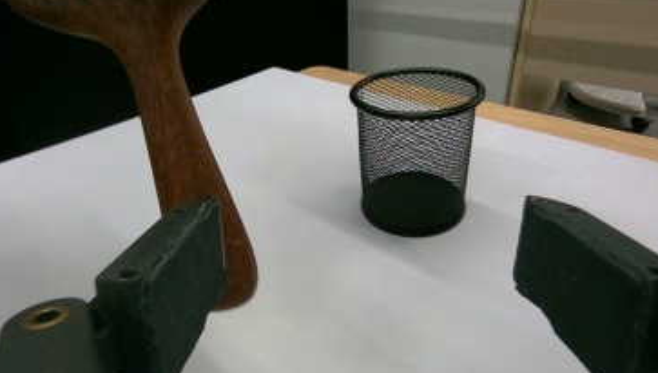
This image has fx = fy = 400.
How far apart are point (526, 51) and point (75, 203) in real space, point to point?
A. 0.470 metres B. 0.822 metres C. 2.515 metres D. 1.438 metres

D

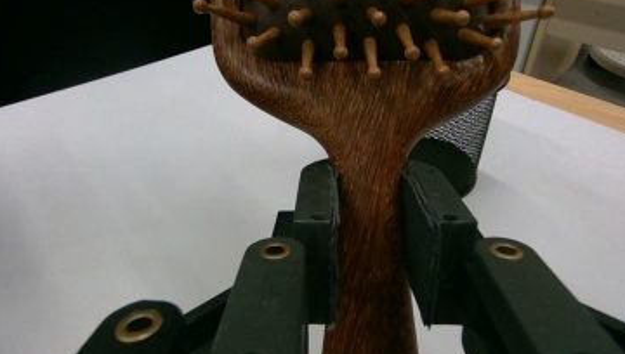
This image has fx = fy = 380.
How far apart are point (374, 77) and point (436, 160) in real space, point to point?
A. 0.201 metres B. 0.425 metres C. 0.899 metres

A

